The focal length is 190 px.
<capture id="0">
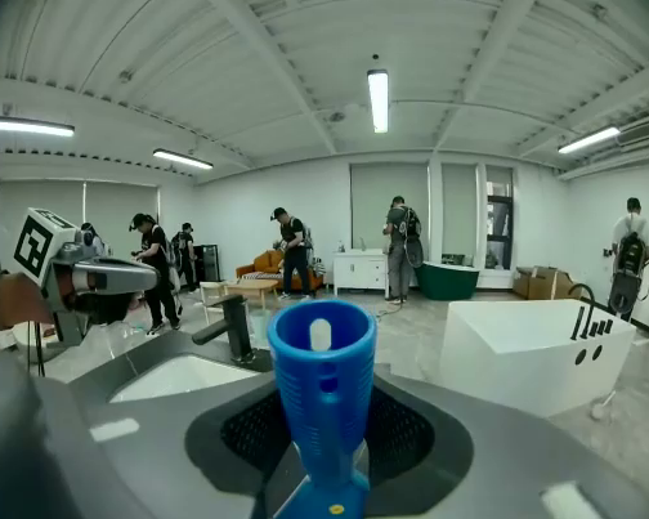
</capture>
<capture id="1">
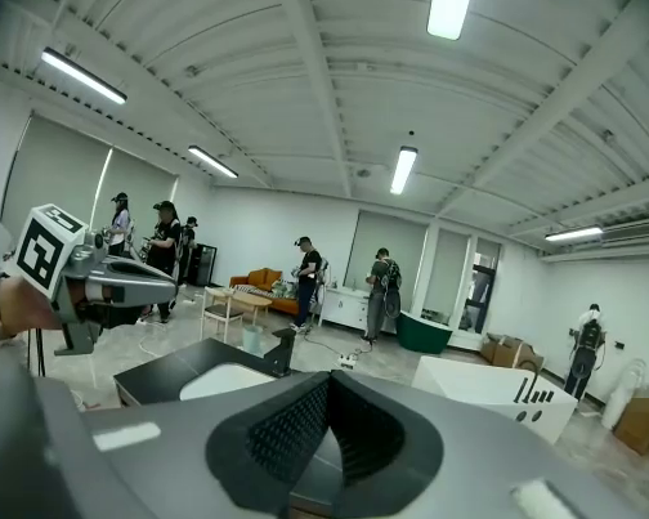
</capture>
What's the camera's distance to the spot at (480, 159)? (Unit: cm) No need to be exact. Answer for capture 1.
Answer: The spot at (480, 159) sits about 188cm away.
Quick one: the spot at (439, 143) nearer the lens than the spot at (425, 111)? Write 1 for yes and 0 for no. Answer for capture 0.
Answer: 0
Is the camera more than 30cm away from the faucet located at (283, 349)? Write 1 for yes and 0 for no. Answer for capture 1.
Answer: 1
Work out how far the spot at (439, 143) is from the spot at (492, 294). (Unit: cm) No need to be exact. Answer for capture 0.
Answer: It's about 291cm.
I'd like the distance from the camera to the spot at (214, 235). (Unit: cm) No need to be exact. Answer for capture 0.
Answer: Looks like 473cm.
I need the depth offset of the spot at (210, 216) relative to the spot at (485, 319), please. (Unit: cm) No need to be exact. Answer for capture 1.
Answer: 144cm farther.
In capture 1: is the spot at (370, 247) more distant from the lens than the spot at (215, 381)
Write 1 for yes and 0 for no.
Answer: 1
